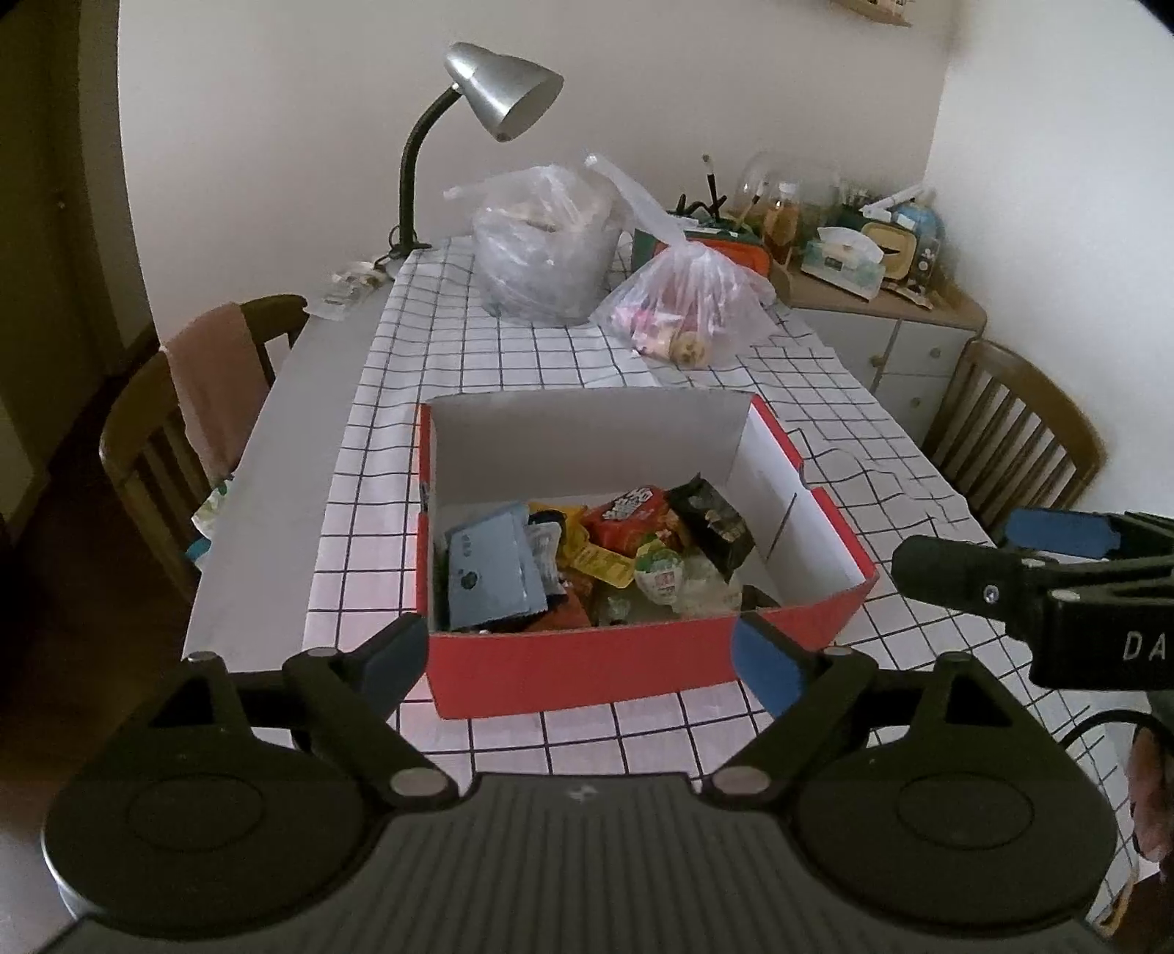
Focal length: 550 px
[request] Whats the length of the dark packet at (719, 531)
(in inches) Return JSON.
[reply] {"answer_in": 2.9}
[request] What depth does the camera see the red box at (580, 445) at (inches)? Return JSON.
[reply] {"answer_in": 18.3}
